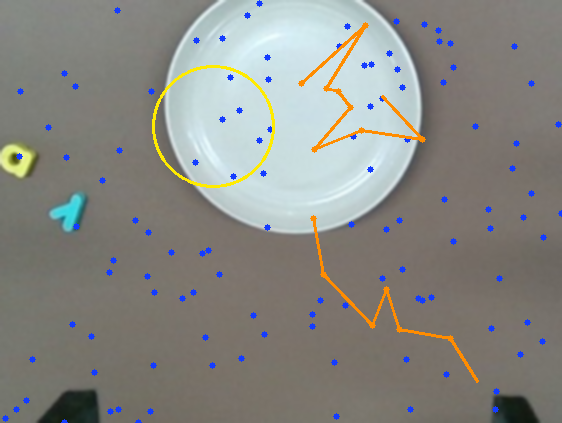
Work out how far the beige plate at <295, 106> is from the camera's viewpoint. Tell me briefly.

About 53.7 centimeters.

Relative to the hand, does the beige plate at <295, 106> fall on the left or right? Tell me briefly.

Hmm, left.

